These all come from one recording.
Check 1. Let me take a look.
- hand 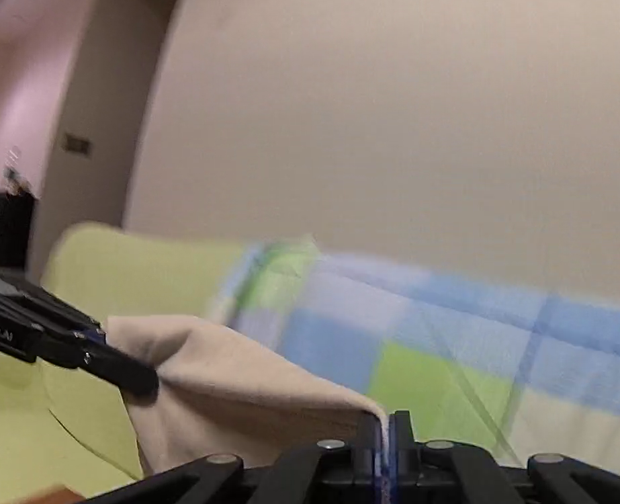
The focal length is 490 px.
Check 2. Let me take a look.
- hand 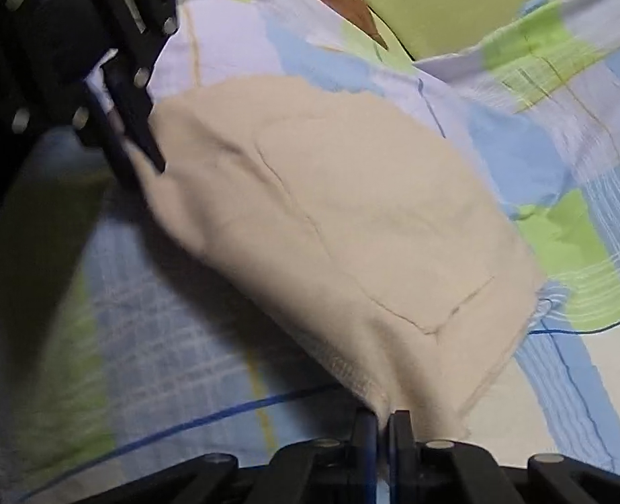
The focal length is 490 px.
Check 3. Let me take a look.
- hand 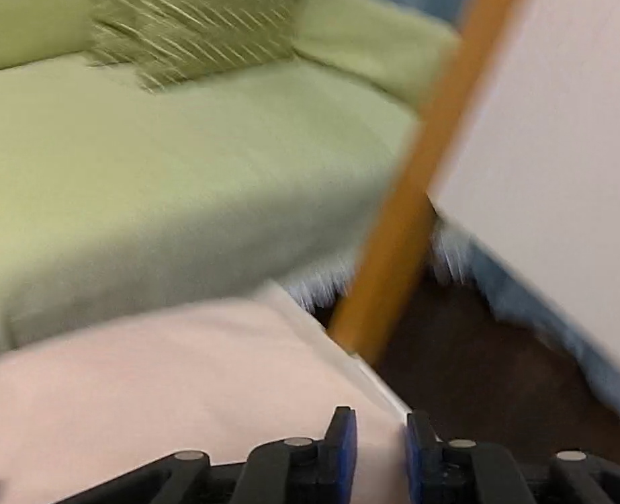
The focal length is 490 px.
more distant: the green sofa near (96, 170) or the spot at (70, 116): spot at (70, 116)
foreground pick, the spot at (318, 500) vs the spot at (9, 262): spot at (318, 500)
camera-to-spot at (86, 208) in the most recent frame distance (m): 0.5
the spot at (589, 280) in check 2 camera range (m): 0.5
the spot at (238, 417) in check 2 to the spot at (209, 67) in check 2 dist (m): 0.2
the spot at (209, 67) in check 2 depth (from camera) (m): 0.3
